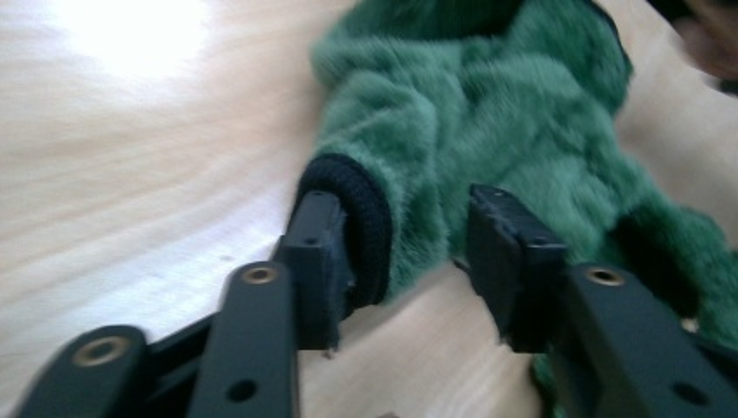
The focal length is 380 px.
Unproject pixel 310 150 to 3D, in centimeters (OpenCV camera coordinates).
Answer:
(-2.4, -2.4, 15.2)

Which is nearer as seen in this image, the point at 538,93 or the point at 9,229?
the point at 9,229

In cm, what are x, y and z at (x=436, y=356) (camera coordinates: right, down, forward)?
(2.3, 5.1, 13.1)

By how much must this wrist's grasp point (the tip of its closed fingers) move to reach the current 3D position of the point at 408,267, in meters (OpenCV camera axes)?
(0.002, 0.010, 0.003)

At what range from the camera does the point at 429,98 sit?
0.124m

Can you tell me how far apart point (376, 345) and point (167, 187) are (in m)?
0.087

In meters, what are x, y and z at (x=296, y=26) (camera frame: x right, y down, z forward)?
(-0.035, -0.089, 0.184)

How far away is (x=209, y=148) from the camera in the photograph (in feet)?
0.447

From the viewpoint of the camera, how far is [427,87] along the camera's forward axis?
0.412ft

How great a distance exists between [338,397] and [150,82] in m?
0.129

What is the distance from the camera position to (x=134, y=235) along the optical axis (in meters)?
0.114

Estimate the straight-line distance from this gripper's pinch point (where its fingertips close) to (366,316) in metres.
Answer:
0.034

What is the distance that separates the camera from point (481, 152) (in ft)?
0.421

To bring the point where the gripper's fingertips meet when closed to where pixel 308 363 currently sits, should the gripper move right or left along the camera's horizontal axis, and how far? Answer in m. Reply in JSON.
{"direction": "left", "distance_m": 0.028}

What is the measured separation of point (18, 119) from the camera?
11.7cm

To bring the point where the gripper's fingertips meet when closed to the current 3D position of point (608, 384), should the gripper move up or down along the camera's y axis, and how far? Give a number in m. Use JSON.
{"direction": "down", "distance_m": 0.017}

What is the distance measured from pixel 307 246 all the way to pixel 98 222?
79 millimetres

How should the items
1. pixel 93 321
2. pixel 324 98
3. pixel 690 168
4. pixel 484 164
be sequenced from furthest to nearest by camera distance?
pixel 690 168 → pixel 324 98 → pixel 484 164 → pixel 93 321

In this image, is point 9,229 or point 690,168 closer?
point 9,229

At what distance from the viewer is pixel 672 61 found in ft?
1.163

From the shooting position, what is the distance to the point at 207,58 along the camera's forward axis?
0.155 metres

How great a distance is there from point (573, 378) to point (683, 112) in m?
0.345

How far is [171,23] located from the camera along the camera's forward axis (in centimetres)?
15.6

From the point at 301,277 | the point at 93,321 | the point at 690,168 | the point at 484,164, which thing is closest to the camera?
the point at 301,277

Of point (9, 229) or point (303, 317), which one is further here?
point (9, 229)

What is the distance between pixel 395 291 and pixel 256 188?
0.201ft

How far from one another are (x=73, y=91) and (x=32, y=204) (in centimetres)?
4.4
